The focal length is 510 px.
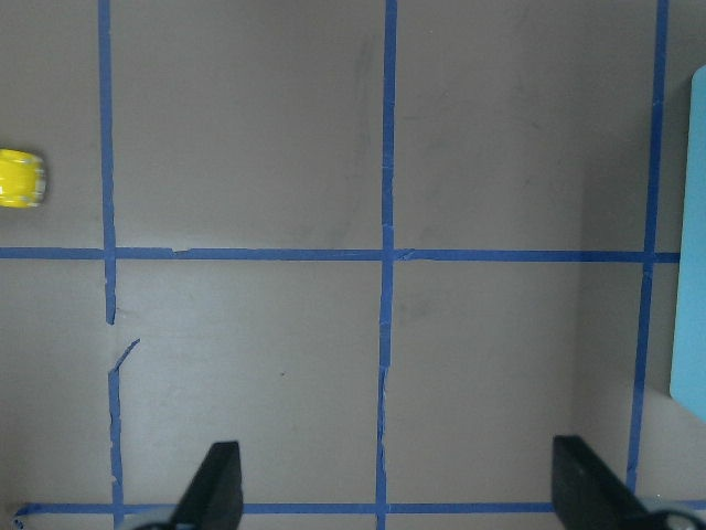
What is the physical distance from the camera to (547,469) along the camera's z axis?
0.486 m

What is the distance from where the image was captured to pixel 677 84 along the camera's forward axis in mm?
450

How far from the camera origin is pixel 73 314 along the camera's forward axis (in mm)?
460

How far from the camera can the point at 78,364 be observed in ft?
1.527

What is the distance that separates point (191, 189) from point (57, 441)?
0.869 feet

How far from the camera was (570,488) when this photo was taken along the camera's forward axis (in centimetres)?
13.2

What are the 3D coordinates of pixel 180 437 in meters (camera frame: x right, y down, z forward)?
(-0.162, 0.160, 0.474)

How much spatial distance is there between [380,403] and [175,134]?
0.302m

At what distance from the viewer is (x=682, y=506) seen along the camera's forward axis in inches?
19.40

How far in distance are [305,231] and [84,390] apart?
249mm

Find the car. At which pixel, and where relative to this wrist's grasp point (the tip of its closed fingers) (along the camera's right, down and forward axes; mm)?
(19,178), offset (-293, -130, 268)

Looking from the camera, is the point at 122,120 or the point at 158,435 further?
the point at 158,435

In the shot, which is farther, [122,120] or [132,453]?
[132,453]

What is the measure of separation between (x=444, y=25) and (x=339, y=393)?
1.109ft

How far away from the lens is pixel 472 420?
479 mm

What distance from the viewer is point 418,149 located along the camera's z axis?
451mm

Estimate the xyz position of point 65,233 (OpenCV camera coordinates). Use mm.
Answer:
(-256, -28, 453)
